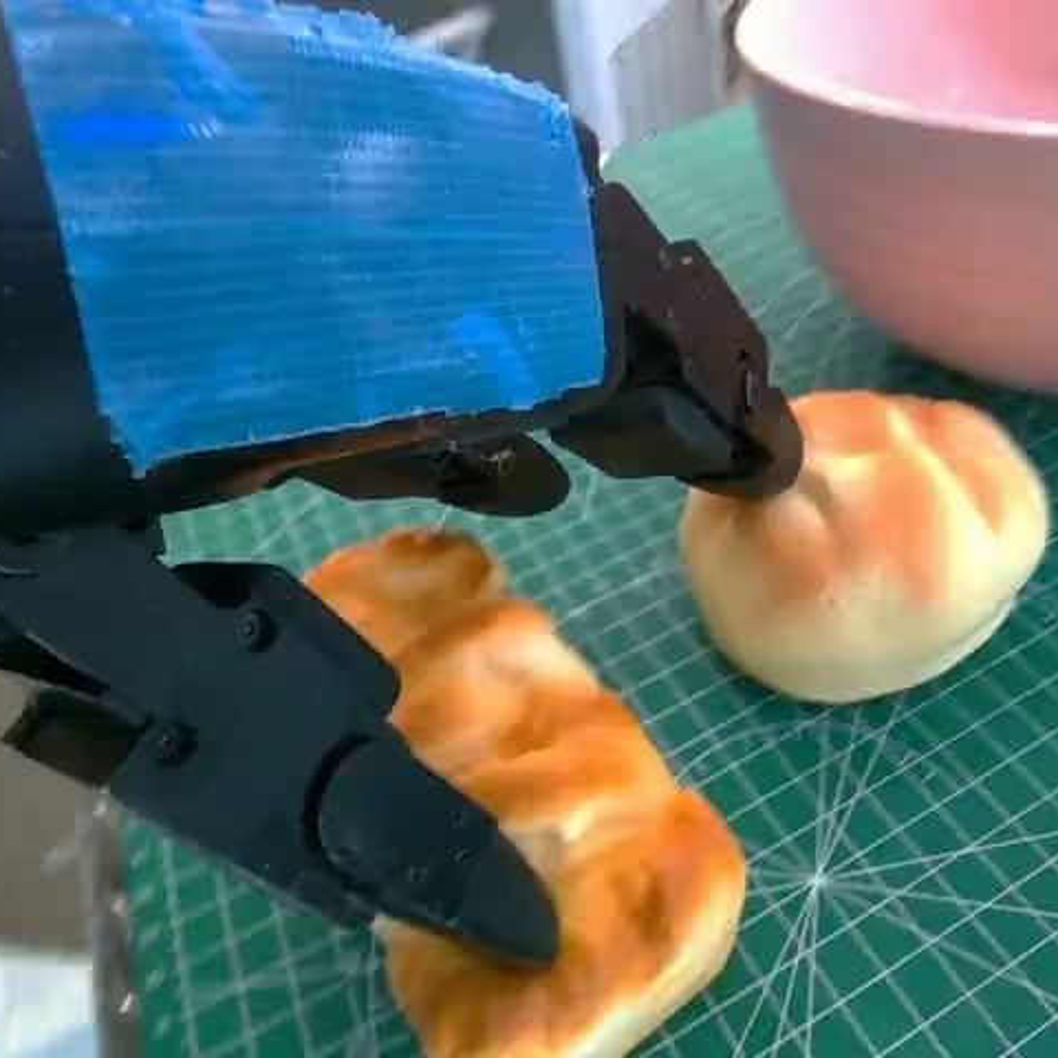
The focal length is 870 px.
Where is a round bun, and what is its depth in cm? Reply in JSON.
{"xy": [880, 565], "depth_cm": 16.8}
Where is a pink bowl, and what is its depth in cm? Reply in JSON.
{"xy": [1043, 219], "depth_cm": 17.6}
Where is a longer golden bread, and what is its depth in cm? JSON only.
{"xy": [541, 814], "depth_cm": 13.6}
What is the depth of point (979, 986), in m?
0.149
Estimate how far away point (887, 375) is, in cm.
27.5
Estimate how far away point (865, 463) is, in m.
0.178
